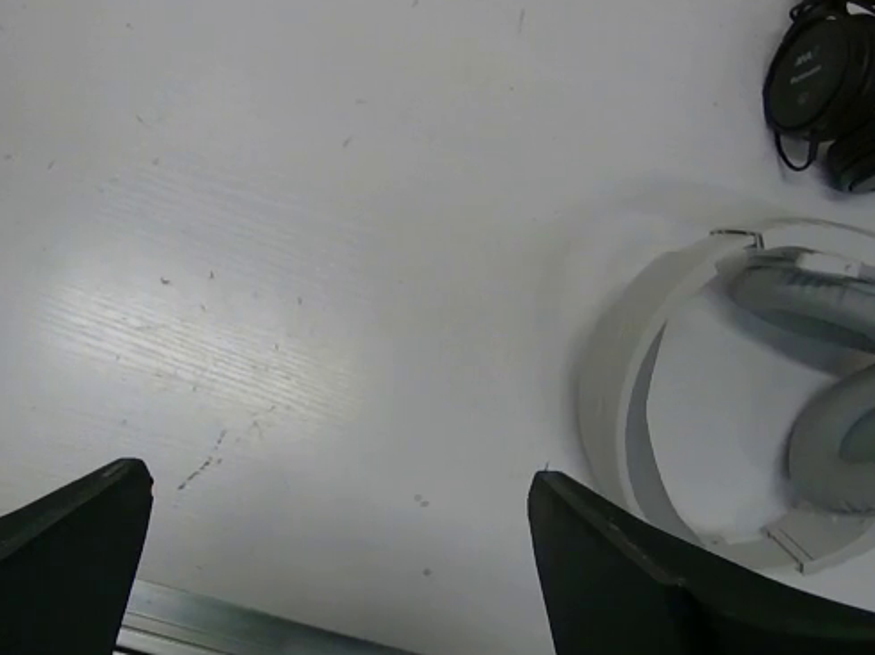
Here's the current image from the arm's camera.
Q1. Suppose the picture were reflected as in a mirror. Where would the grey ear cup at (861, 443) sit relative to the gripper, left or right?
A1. left

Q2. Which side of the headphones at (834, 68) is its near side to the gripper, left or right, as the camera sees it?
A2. left

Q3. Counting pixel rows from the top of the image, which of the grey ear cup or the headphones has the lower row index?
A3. the headphones

